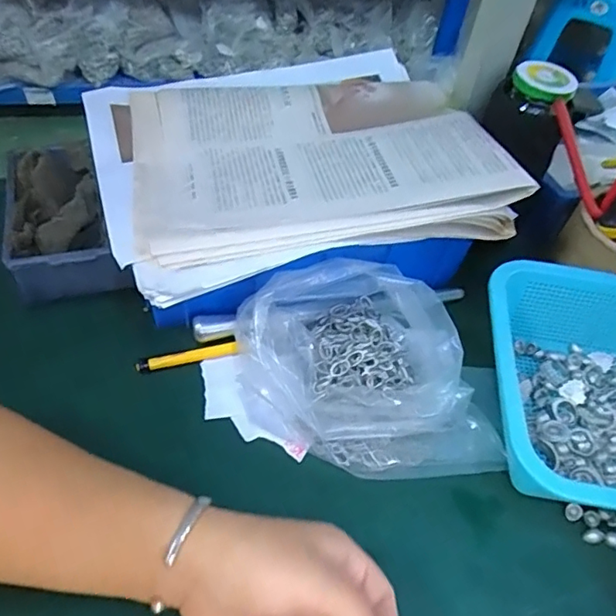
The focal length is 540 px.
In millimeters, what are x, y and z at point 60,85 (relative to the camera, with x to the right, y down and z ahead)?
(-854, -768, 1853)

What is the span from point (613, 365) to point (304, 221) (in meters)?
0.292

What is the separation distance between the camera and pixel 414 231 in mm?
384

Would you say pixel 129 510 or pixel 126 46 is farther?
pixel 126 46

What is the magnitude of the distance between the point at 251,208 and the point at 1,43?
80.32 inches

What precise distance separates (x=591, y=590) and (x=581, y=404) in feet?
0.444

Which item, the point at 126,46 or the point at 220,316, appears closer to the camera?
the point at 220,316

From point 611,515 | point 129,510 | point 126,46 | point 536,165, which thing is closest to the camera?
point 129,510

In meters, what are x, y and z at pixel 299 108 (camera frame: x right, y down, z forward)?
(-0.008, -0.170, 0.458)

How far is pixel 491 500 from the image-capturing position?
374mm

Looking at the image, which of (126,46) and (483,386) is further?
(126,46)

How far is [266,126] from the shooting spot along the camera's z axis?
44.3cm

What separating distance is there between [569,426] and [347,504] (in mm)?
183

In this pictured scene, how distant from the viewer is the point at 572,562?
35.4 centimetres

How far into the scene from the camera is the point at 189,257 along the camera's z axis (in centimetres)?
34.8

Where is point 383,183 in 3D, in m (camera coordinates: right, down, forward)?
(0.055, -0.092, 0.394)

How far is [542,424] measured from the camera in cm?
40.8

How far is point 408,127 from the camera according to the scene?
44.0cm

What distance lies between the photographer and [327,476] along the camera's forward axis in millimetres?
375

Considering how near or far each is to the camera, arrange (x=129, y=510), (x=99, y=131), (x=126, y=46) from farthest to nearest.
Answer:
(x=126, y=46) → (x=99, y=131) → (x=129, y=510)

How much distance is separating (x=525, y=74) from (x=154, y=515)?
0.406m

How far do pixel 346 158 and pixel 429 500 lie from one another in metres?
0.260

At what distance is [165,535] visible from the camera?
0.263 meters
